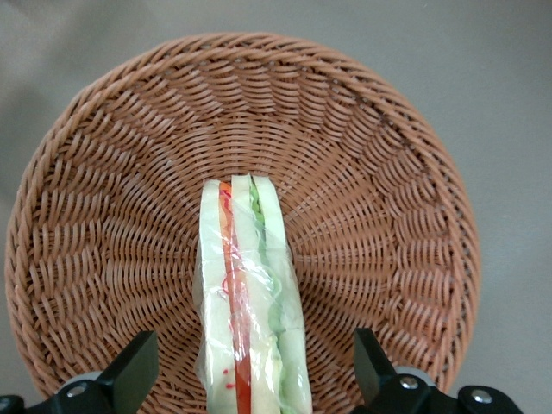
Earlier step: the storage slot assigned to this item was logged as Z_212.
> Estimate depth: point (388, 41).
I'd say 258 millimeters.
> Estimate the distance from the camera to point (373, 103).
I'd say 201 millimeters.
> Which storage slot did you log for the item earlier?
The storage slot logged earlier was Z_212.
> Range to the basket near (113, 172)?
Roughly 248 millimeters.
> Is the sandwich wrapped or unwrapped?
The sandwich is wrapped in clear plastic.
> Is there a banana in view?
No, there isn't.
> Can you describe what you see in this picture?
A plastic-wrapped sandwich sits in a round brown wicker basket on a grey surface, with two black gripper fingers at the bottom edge.
